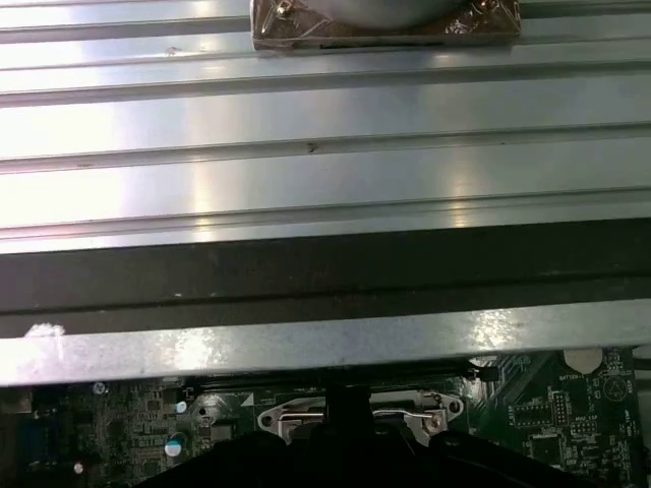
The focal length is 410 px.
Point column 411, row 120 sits 23.9 cm from the camera.
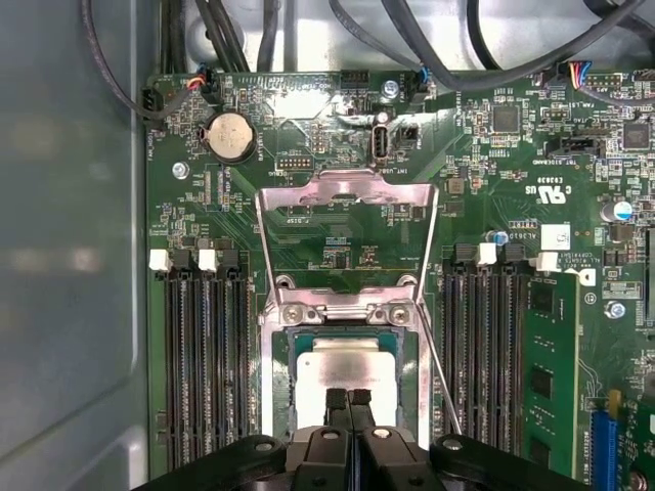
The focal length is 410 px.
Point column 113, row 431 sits 16.1 cm from the camera.
